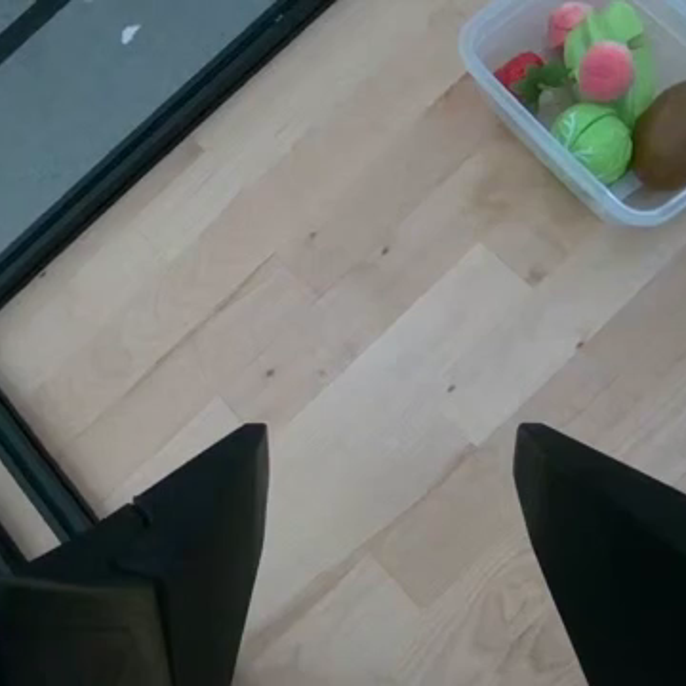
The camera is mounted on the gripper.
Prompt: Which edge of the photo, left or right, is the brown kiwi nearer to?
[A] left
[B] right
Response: [B]

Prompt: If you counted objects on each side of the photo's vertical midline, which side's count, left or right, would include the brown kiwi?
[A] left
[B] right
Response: [B]

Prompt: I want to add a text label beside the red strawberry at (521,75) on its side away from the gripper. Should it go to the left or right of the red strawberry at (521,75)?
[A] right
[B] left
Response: [A]

